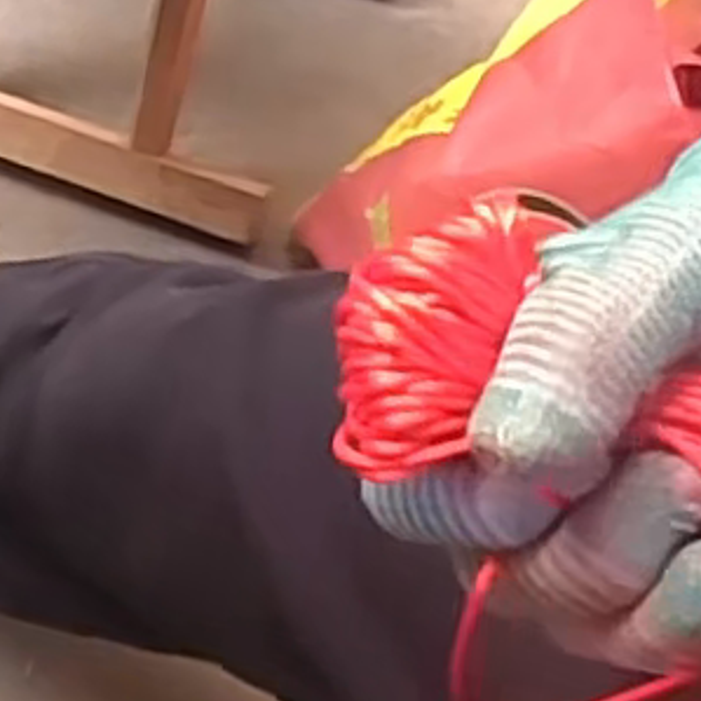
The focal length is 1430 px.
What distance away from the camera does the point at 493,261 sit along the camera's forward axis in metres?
0.281

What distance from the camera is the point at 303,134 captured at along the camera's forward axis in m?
0.914

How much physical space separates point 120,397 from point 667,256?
0.268 metres

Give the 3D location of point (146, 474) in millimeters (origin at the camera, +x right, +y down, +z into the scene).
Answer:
(-70, 42, 491)

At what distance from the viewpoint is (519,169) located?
0.645 meters

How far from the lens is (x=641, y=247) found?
27.3 centimetres

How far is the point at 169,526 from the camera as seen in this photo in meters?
0.487

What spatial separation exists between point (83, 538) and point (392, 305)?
290mm

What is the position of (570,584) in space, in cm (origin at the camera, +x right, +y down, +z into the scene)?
(4.0, 4.2, 27.3)

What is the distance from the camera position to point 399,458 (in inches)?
10.50

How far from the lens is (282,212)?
851 mm

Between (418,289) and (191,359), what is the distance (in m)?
0.220

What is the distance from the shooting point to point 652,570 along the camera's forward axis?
0.879 feet

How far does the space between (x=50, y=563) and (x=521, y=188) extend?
0.261 metres

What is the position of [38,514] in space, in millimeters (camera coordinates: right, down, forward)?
(-118, 62, 539)

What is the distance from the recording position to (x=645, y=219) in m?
0.276

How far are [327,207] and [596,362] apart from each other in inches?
21.88
